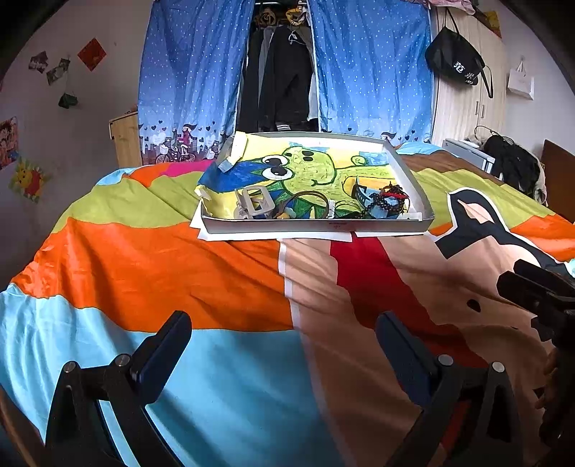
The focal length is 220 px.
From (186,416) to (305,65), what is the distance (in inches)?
51.15

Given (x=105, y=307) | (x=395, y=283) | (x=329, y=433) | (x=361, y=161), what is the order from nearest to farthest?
(x=329, y=433) < (x=105, y=307) < (x=395, y=283) < (x=361, y=161)

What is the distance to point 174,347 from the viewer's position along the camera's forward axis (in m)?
0.083

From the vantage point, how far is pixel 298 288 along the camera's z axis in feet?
0.857

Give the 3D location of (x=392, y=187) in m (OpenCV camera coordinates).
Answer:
(0.163, -0.095, 0.294)

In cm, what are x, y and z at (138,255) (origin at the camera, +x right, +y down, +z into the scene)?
(-21.4, 0.8, 27.6)

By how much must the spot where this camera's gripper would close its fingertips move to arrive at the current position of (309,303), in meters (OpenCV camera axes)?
(0.030, 0.026, 0.117)

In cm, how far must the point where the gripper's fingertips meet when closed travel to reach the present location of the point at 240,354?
8.3

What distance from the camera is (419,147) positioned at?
2.056 ft

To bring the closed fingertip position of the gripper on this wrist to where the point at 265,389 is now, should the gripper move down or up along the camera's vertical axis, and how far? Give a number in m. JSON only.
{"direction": "down", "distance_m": 0.083}

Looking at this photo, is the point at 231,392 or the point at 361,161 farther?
the point at 361,161

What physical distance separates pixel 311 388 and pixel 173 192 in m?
0.422

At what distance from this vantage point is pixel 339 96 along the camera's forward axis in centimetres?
86.3

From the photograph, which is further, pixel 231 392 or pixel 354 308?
pixel 354 308

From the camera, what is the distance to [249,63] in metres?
0.785

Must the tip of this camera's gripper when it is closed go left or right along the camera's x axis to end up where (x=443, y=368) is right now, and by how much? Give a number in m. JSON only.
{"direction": "right", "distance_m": 0.057}

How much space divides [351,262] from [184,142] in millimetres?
1148

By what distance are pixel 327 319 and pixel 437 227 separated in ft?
0.844

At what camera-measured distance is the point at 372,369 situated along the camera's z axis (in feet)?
0.558

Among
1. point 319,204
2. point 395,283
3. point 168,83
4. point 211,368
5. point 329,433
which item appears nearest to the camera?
point 329,433

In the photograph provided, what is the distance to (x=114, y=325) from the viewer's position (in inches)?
7.14

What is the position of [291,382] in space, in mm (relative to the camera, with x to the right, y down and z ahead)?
(6, 114, 167)

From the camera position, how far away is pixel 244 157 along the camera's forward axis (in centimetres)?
42.5

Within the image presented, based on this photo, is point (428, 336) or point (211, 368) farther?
point (428, 336)

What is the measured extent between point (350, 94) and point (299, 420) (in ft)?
3.967

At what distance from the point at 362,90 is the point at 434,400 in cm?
121.5

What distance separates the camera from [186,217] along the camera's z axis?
34.4cm
